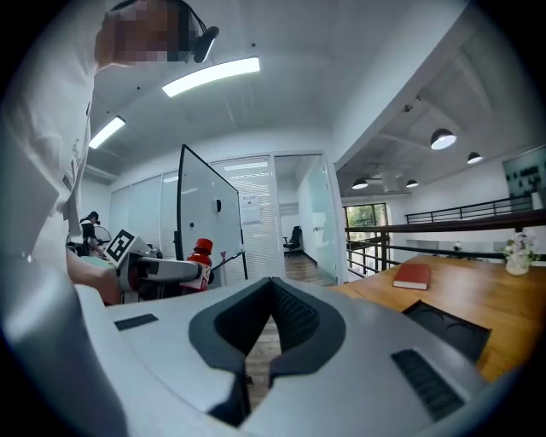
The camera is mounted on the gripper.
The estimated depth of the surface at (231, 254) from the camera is 1.36 m.
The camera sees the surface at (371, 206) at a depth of 5.75 m.
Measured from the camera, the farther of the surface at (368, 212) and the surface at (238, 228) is the surface at (368, 212).
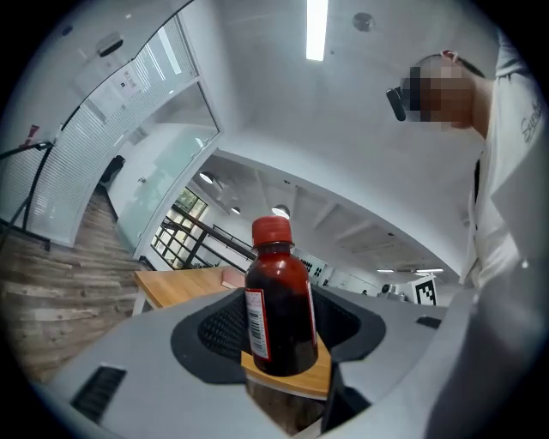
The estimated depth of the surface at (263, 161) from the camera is 1.85 m.
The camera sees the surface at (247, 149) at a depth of 1.96 m.
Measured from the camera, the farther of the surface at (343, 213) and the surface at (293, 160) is the surface at (343, 213).
